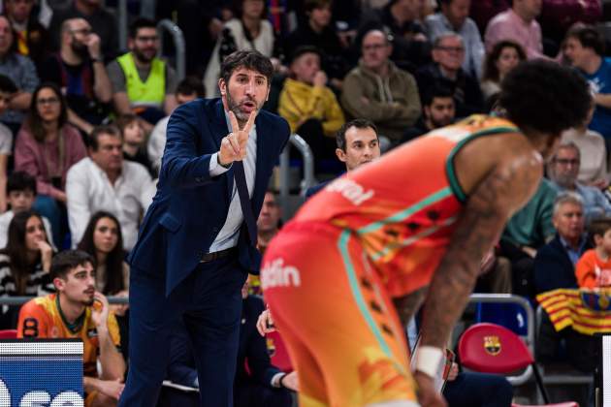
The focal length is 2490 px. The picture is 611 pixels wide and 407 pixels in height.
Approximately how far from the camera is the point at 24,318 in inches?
598

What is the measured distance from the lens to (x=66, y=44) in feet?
71.6

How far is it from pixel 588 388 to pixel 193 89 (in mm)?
5093

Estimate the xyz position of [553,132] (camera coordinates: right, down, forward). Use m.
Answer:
(0.79, -0.23, 7.96)

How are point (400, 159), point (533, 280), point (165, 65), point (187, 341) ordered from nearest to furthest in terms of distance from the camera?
point (400, 159), point (187, 341), point (533, 280), point (165, 65)

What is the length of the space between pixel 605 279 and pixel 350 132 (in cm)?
587

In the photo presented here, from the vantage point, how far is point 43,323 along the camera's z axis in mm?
15250

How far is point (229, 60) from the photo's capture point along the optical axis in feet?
37.7

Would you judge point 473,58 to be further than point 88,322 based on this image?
Yes

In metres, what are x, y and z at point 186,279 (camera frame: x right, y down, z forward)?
(-0.54, 0.35, 11.39)

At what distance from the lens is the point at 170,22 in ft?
76.0

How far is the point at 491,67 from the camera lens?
24.0 meters

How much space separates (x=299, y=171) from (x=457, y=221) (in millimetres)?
14194

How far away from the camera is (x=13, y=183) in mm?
18875

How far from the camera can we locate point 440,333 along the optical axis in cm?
789

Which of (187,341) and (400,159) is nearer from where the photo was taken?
(400,159)

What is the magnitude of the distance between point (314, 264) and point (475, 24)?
18.7 meters

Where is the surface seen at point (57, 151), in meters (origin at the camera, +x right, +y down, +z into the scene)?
(-2.04, -0.43, 20.45)

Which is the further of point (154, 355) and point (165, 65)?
point (165, 65)

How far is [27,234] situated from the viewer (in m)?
17.8

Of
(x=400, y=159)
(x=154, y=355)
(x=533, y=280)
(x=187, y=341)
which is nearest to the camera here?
(x=400, y=159)

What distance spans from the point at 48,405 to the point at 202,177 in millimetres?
2875

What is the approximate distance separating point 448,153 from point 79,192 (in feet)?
38.2
